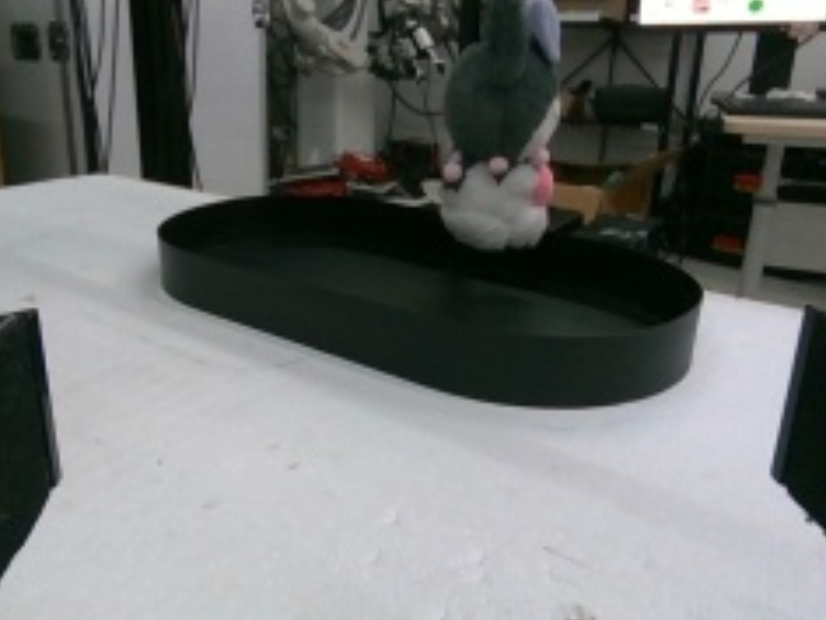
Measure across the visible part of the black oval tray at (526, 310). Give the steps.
Actual size ≈ 25.6 cm
Edge pixels: (159, 250), (692, 347)
Size in the image = √((692 − 159)² + (347 − 250)²) = 542 px
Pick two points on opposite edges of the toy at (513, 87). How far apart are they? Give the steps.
Actual size ≈ 5.0 cm
Edge pixels: (449, 85), (558, 90)
Size in the image = √((558 − 449)² + (90 − 85)²) = 109 px
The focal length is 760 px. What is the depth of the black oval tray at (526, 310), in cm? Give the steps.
Distance from the camera = focal length × actual size ÷ size in the image = 760 × 25.6 ÷ 542 = 35.9 cm
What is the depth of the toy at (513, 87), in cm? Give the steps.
Distance from the camera = focal length × actual size ÷ size in the image = 760 × 5.0 ÷ 109 = 34.9 cm
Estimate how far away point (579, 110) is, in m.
2.98
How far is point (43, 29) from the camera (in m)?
2.10
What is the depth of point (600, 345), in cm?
27.8
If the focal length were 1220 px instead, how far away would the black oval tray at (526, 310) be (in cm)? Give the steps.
Distance from the camera = focal length × actual size ÷ size in the image = 1220 × 25.6 ÷ 542 = 57.6 cm
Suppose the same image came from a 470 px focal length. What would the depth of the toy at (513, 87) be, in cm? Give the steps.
Distance from the camera = focal length × actual size ÷ size in the image = 470 × 5.0 ÷ 109 = 21.6 cm
